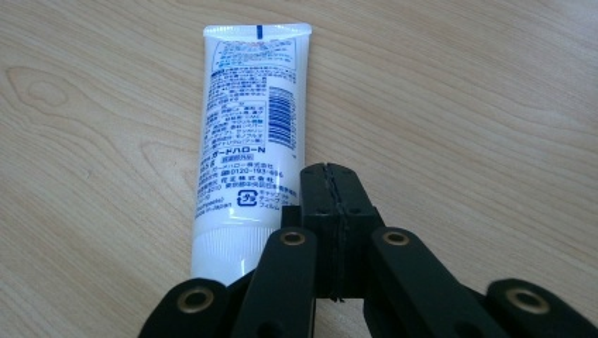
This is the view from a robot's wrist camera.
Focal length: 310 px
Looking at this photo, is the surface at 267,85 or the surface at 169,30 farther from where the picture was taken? surface at 169,30
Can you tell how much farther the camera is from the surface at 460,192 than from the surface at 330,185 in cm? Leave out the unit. 5.1
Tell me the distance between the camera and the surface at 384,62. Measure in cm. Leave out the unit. 17.8
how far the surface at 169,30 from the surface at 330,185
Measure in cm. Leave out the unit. 15.8
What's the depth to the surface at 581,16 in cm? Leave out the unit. 19.8
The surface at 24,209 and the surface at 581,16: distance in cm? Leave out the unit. 33.3
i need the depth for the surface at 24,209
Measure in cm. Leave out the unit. 13.6
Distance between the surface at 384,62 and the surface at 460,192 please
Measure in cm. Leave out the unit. 8.5
